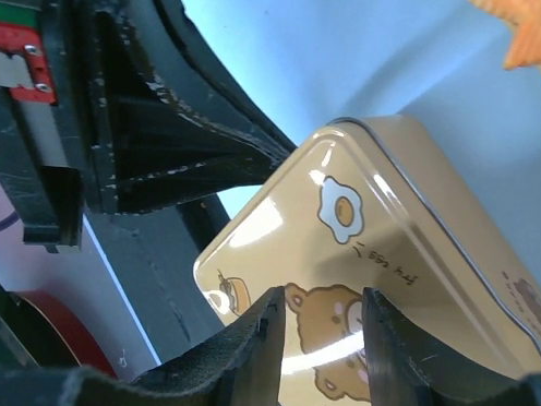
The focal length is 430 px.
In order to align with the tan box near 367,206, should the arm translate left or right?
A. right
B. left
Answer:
A. right
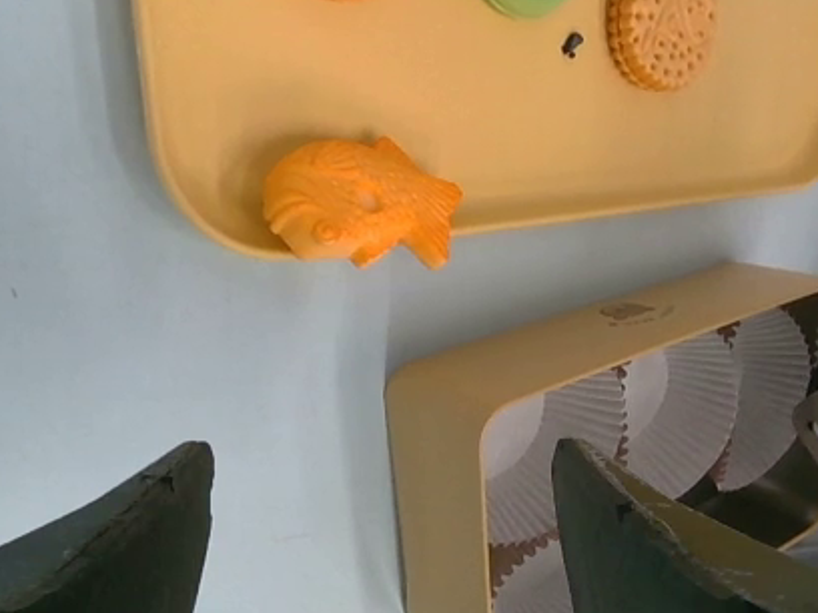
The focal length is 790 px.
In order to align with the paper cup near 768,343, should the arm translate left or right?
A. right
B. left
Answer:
A. right
